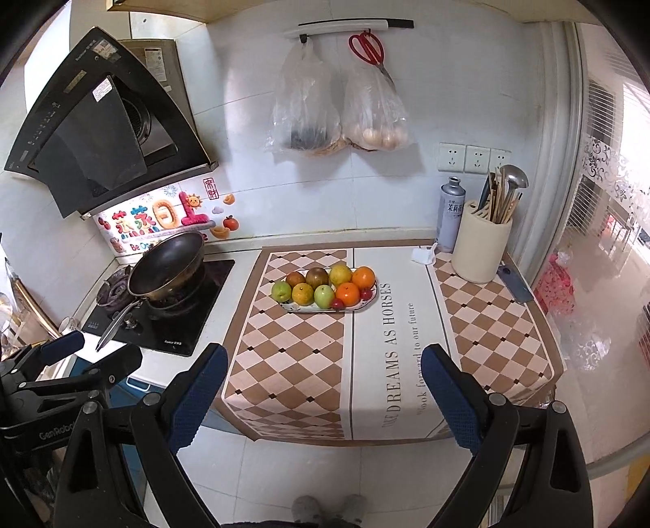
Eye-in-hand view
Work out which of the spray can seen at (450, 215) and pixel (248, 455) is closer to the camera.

the spray can seen at (450, 215)

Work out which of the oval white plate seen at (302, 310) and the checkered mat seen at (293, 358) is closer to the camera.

the checkered mat

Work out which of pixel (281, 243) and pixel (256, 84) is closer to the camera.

pixel (256, 84)

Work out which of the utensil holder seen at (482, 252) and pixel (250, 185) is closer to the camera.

the utensil holder seen at (482, 252)

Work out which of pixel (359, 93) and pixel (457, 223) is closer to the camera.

pixel (359, 93)

